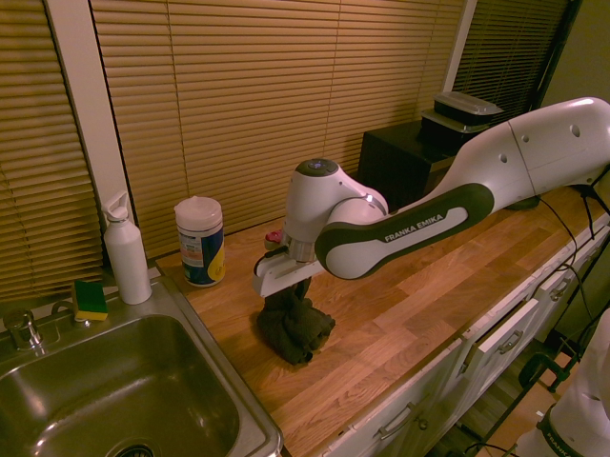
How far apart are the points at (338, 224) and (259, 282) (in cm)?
21.8
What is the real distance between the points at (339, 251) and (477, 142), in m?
0.242
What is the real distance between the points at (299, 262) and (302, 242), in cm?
6.1
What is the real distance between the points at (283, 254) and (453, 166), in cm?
33.0
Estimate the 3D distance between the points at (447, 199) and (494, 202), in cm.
6.4
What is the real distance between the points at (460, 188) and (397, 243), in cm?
11.0
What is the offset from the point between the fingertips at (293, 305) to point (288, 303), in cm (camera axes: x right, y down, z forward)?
-1.0, -0.8, -1.9
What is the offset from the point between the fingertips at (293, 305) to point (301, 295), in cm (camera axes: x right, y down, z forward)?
1.9, -2.5, -2.3
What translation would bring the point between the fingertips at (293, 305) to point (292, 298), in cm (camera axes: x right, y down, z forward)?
-0.1, -2.2, -4.1
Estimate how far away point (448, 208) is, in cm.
49.8
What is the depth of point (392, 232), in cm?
52.6
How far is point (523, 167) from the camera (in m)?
0.482
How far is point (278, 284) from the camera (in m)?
0.721
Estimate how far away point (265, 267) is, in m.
0.683
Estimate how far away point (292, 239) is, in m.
0.676
